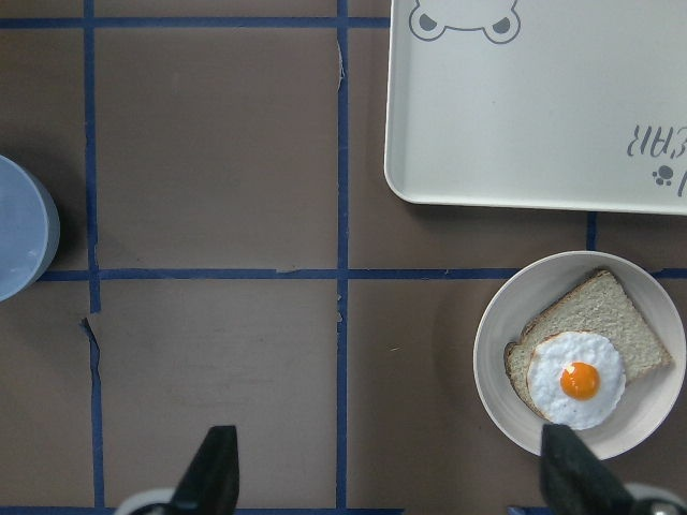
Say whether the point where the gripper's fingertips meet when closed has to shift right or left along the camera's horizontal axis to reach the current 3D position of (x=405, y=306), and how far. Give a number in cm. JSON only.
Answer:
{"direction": "right", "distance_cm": 4.5}

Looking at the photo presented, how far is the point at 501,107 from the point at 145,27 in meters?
0.344

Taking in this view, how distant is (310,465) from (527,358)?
0.765 feet

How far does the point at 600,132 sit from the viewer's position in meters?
0.472

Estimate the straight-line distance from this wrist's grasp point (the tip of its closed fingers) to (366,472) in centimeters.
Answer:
36.3

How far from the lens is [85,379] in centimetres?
48.4

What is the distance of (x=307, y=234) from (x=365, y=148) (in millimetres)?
99

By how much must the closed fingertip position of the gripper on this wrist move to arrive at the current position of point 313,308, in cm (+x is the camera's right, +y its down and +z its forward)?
(-4.4, -1.0, 32.1)

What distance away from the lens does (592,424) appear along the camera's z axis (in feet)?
1.519

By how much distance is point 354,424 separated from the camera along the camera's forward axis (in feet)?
1.599

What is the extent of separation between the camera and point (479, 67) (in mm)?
468

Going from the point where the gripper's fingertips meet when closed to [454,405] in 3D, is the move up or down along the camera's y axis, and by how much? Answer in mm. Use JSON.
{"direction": "down", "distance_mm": 85}

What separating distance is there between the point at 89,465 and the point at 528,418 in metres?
0.430

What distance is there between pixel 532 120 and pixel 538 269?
0.142m

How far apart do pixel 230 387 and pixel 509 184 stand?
33.3 centimetres

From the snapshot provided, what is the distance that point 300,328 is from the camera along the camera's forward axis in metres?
0.483

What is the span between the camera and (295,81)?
0.470m

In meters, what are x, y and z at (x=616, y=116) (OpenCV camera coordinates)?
(0.257, -0.136, 0.472)

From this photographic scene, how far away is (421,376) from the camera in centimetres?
48.5

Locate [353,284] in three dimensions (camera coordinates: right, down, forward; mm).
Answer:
(7, 24, 481)

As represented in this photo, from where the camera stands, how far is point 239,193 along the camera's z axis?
0.476m

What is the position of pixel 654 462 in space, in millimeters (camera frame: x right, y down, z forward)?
(305, 202, 491)

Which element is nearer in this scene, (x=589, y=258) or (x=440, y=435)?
(x=589, y=258)
